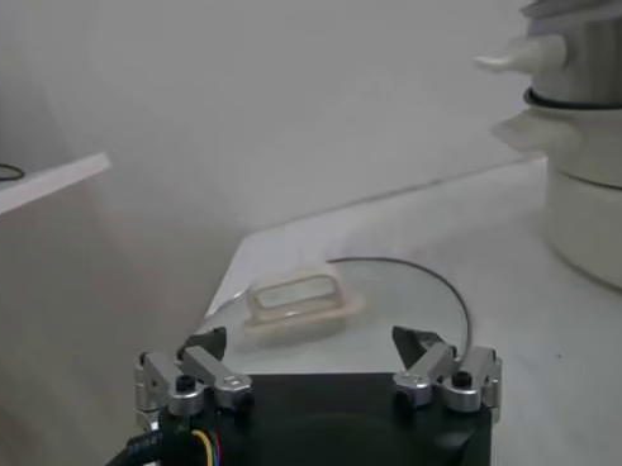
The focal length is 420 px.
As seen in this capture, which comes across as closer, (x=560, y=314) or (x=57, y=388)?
(x=560, y=314)

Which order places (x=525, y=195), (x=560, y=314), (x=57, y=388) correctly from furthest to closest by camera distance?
(x=57, y=388) > (x=525, y=195) > (x=560, y=314)

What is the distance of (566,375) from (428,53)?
0.475m

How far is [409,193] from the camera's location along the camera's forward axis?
0.668 meters

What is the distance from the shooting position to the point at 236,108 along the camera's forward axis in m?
0.637

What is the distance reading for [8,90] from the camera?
632mm

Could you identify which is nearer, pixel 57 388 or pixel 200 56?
pixel 200 56

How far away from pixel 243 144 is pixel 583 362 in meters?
0.524

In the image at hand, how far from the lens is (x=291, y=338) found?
0.397 m

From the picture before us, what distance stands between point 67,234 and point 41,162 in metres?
0.132

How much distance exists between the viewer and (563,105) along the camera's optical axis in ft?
1.025

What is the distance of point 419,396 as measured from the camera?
15.3 cm

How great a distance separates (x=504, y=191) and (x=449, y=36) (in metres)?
0.232

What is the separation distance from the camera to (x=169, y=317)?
2.565ft

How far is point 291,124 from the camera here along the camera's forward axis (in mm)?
645

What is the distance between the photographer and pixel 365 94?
24.64 inches

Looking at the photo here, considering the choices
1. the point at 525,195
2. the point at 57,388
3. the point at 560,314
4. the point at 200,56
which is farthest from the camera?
the point at 57,388

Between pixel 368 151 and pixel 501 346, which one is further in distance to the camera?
pixel 368 151

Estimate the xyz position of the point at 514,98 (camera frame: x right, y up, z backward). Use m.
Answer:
(0.298, 0.197, -0.624)

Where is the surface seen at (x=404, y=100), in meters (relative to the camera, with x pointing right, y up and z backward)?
(0.138, 0.197, -0.629)

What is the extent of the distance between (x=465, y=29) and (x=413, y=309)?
1.392ft

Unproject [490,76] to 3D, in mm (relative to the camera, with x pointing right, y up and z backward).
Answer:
(258, 225, -613)

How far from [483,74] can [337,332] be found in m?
0.451
